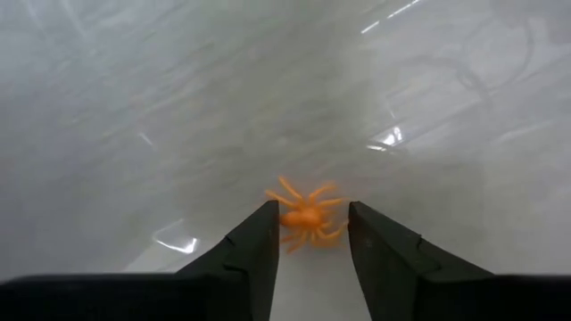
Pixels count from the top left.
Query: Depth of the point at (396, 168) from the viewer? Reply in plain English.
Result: It's 10.5 centimetres away.
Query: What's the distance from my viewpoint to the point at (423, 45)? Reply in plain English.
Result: Approximately 9.8 centimetres.
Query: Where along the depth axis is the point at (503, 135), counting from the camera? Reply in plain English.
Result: Estimated at 10.0 centimetres.
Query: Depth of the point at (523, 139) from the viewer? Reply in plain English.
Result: It's roughly 9.9 centimetres from the lens.
